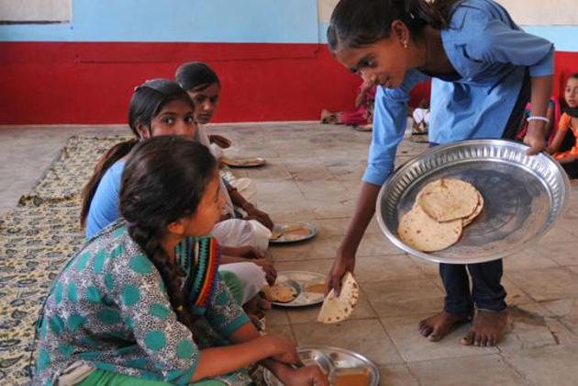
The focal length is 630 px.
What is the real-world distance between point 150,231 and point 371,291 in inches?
56.4

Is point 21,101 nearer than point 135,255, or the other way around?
point 135,255

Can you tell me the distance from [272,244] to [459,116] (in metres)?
1.48

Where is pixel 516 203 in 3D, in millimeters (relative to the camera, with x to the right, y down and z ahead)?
(597, 28, 1645)

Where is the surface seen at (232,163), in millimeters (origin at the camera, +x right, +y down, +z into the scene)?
(-447, -236, 4957)

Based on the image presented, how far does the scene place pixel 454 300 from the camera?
7.28 feet

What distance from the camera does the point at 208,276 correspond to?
159cm

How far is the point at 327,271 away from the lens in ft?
9.36

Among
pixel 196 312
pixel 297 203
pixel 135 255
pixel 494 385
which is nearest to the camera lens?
pixel 135 255

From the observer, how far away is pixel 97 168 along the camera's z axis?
2146mm

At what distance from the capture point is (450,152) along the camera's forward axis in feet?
6.03

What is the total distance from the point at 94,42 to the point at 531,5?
442cm

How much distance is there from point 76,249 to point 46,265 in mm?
231

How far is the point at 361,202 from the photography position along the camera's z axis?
6.29 feet

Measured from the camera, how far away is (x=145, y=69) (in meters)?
6.85

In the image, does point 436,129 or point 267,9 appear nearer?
point 436,129

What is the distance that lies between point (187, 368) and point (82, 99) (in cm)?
601

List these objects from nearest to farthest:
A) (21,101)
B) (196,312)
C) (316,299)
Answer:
(196,312) → (316,299) → (21,101)

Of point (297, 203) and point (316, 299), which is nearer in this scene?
point (316, 299)

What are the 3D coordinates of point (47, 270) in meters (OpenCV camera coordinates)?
(-1.08, 0.35, 2.80)

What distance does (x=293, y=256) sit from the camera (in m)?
3.04

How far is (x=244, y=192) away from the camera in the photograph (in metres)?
3.44

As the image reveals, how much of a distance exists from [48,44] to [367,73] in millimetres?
5971
